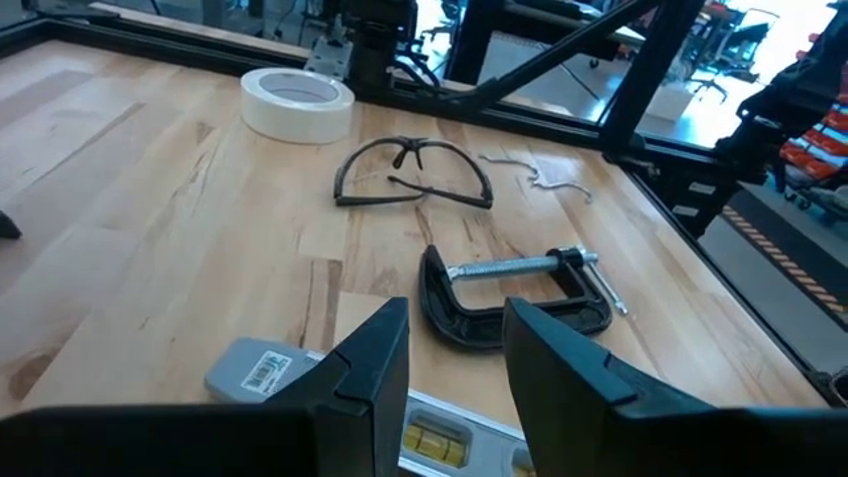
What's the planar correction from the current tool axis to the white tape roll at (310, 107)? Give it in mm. 126 millimeters left, then 37 millimeters up
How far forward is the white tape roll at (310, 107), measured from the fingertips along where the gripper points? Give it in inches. 13.5 inches
